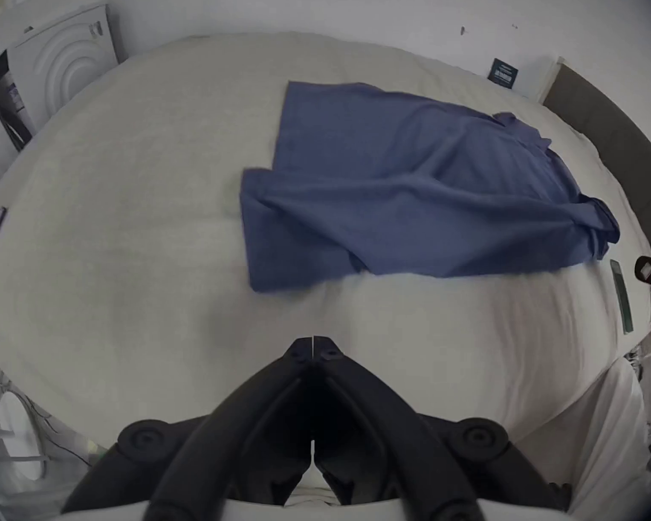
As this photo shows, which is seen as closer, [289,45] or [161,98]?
[161,98]

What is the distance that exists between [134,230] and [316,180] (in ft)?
0.624

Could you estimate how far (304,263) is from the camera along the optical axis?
0.632ft

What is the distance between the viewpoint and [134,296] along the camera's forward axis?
160 millimetres

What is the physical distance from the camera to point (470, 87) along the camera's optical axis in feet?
1.734

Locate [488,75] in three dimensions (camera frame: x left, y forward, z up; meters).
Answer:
(-0.836, 0.785, 0.885)

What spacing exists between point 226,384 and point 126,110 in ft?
1.614

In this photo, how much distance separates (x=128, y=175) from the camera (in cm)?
21.5

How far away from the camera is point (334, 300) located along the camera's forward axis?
0.600 feet

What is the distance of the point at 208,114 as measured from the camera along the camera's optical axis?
282 millimetres

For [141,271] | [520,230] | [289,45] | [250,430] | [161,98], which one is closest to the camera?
[250,430]

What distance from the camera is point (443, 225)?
0.230 metres

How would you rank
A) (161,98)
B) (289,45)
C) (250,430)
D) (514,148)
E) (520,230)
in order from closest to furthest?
(250,430), (520,230), (161,98), (514,148), (289,45)

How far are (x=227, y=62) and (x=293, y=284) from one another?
559 mm

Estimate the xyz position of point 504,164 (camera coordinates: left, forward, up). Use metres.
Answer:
(-0.305, 0.315, 0.152)

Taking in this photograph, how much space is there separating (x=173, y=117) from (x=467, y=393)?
0.490 meters

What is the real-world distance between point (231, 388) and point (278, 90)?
0.417 metres

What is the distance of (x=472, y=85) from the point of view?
0.554 meters

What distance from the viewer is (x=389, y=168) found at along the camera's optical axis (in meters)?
0.256

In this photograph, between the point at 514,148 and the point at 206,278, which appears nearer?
the point at 206,278

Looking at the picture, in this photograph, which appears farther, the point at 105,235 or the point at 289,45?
the point at 289,45

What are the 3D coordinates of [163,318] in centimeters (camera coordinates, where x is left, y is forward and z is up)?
(12.4, 15.7, -4.8)

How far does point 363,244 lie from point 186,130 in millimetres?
281
